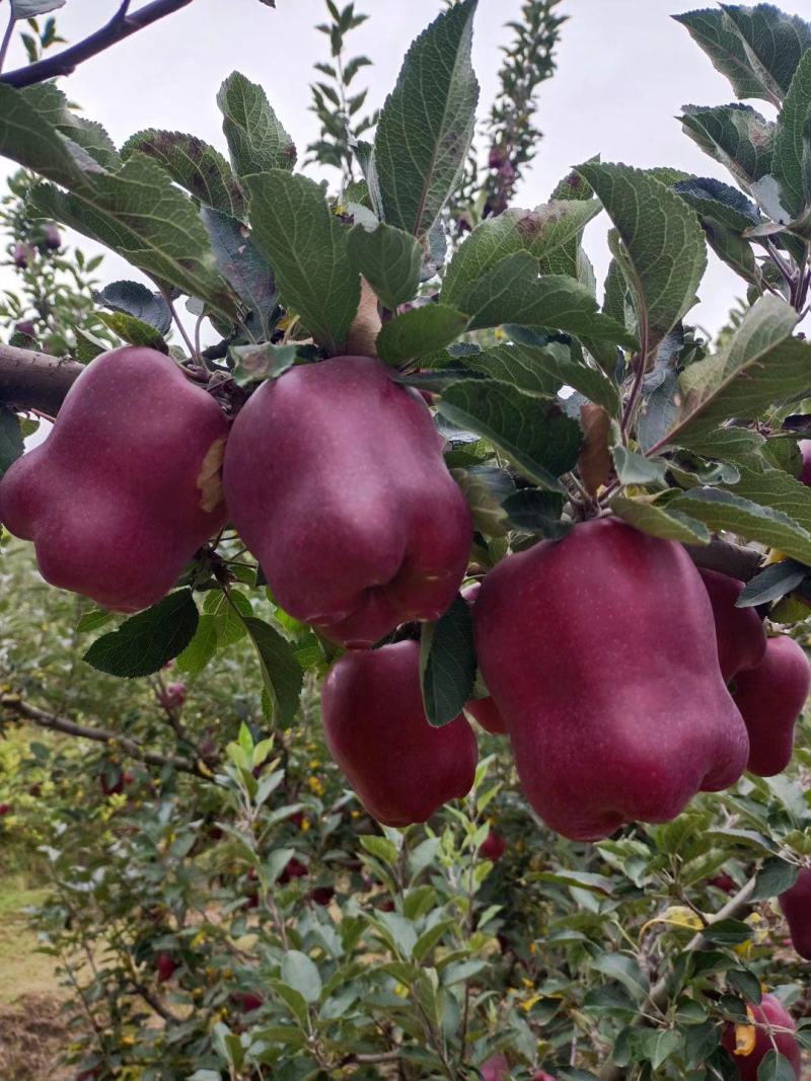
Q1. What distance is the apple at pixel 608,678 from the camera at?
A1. 35 centimeters from the camera.

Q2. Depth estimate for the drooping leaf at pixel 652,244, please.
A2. It's 36 centimeters away.

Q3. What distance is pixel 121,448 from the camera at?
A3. The depth is 36 centimeters.

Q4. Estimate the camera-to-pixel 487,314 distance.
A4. Roughly 36 centimeters from the viewpoint.

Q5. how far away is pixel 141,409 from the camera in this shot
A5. Its depth is about 36 centimeters.

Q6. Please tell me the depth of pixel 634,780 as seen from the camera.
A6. 34 centimeters, roughly.

